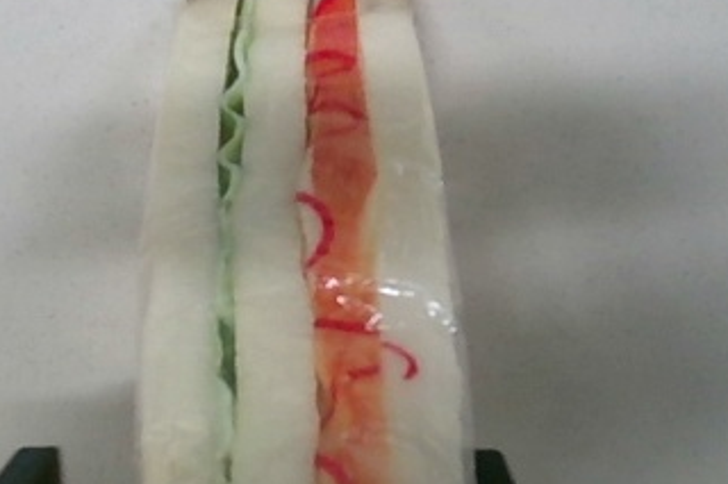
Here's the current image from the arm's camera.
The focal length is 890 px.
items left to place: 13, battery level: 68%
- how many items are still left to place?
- there are 13 items left to place.
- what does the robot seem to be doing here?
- picking up or placing a wrapped sandwich
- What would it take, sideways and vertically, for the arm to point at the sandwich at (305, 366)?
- 0.008m right, then 0.034m up
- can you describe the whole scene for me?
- a sandwich in clear plastic wrap is seen up close, with white bread, a frilly green layer and an orange-red filling with thin red strands. it's over a plain pale grey surface with some soft shadows. two dark tips, probably the gripper's fingers, poke in at the bottom on either side.
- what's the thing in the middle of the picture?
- a plastic-wrapped sandwich
